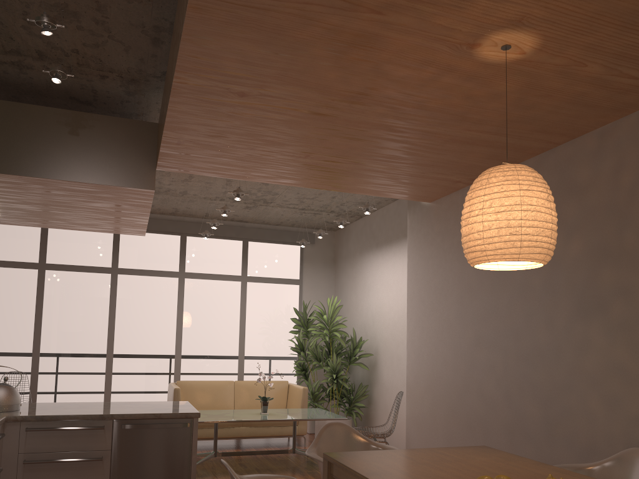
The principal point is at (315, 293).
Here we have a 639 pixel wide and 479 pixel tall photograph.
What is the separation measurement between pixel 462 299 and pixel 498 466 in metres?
2.25

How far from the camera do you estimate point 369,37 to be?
2.52 meters

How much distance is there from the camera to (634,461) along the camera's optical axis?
9.98ft

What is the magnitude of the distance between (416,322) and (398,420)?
2.23 metres

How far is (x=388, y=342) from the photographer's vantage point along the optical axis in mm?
7656

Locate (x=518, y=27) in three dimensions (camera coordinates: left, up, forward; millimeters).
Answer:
(-889, 1162, 2406)

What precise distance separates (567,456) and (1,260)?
782cm

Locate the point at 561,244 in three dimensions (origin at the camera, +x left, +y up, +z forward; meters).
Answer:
(-1.67, 0.33, 3.72)

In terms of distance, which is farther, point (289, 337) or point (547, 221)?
point (289, 337)

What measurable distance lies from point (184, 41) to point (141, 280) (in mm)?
6526

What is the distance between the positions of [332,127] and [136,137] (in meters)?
1.85

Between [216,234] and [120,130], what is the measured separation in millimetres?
4604

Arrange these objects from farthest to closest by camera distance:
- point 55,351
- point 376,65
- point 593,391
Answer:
point 55,351
point 593,391
point 376,65

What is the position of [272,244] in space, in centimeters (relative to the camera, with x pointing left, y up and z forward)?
(74, 84, 943)

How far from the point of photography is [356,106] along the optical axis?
10.7 ft

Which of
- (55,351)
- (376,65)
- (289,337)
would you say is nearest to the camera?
(376,65)

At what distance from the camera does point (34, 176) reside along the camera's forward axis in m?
4.25

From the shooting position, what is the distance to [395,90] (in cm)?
303

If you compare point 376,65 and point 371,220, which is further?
point 371,220

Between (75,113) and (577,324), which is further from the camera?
(75,113)

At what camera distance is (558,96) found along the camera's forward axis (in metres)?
3.06

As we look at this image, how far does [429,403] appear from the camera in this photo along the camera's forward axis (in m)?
5.22

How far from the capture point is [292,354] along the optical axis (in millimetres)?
8611
